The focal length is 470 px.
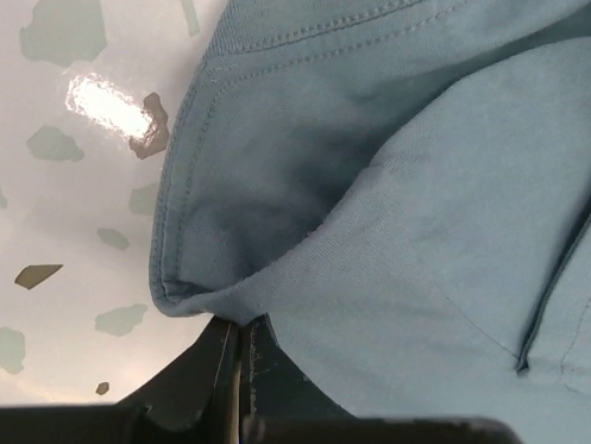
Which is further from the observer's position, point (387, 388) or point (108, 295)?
point (387, 388)

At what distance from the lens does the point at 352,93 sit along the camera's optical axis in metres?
0.146

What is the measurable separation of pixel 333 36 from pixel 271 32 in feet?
0.060

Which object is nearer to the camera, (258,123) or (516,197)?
(258,123)

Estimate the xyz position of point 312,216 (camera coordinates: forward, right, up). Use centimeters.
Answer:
(16.0, 0.5, 0.2)

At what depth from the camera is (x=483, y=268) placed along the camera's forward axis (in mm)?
180

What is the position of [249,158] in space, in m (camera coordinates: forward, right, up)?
(0.149, -0.015, 0.020)

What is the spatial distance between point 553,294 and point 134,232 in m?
0.163

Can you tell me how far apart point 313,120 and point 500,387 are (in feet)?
0.482

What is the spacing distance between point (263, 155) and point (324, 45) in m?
0.038

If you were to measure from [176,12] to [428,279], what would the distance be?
0.124 metres

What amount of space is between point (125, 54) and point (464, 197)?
12.0cm

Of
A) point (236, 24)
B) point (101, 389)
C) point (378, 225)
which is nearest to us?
point (236, 24)

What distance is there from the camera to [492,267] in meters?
0.181

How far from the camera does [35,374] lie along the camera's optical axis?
6.96 inches

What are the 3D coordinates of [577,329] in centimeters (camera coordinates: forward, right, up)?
(19.8, 11.8, -4.5)

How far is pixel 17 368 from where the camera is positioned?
17.5 cm

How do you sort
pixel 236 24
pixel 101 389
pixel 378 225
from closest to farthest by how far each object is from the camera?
pixel 236 24 → pixel 378 225 → pixel 101 389

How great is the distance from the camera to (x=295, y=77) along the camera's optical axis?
14.2 cm

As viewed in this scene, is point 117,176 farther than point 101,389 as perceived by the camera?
No

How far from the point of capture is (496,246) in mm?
178

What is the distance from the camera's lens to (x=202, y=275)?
0.155m

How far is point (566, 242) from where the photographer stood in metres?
0.182
